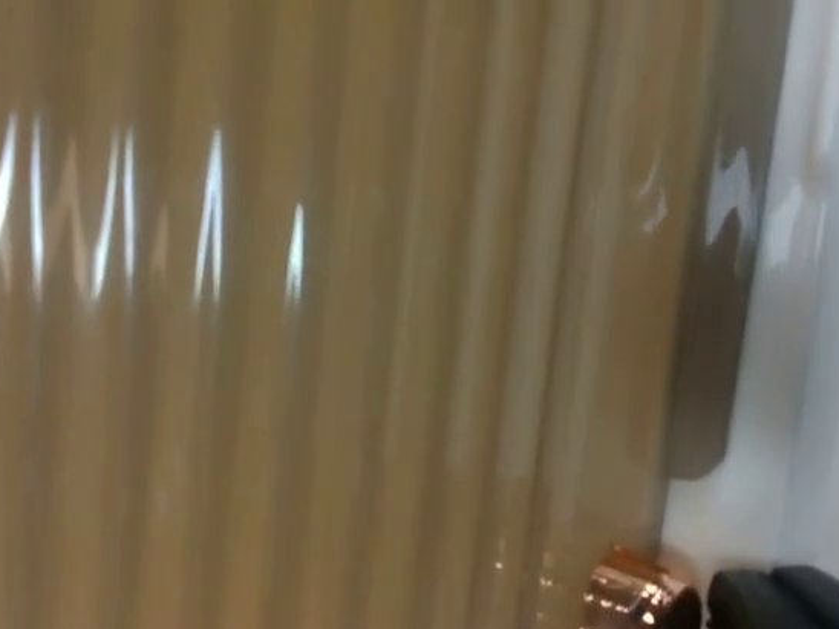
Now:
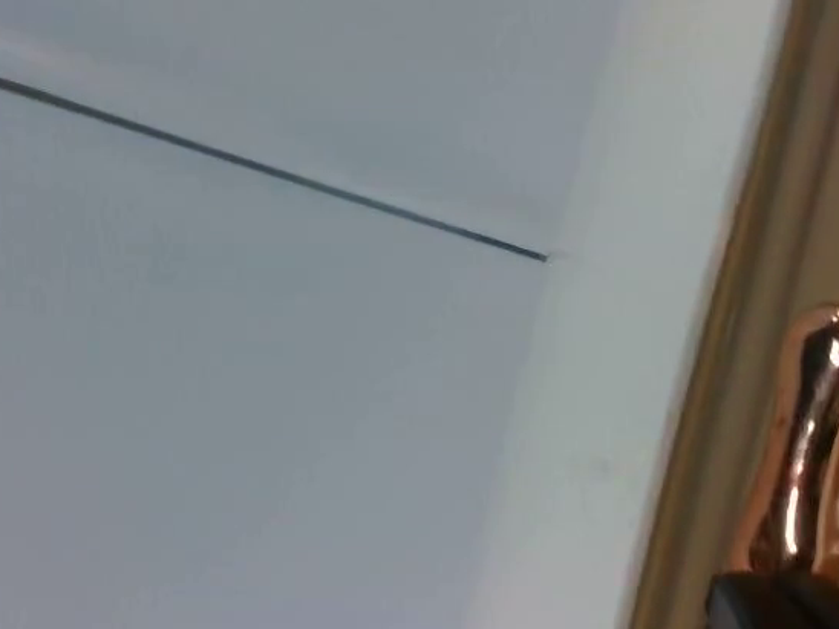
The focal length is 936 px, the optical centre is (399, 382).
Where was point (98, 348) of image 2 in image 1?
out of view
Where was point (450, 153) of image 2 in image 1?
out of view
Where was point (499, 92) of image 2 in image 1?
out of view
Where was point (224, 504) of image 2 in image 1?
out of view
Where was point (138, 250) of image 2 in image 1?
out of view
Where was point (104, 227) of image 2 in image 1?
out of view
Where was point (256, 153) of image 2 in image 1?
out of view
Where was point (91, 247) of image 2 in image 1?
out of view
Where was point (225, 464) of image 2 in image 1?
out of view
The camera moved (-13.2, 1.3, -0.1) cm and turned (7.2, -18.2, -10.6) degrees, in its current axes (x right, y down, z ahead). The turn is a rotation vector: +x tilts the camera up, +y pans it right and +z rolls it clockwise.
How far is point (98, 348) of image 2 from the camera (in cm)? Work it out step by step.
In image 1: out of view, so can't triangulate
Depth ≈ 38.7 cm
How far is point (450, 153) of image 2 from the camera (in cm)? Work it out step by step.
In image 1: out of view, so can't triangulate
Depth ≈ 40.9 cm
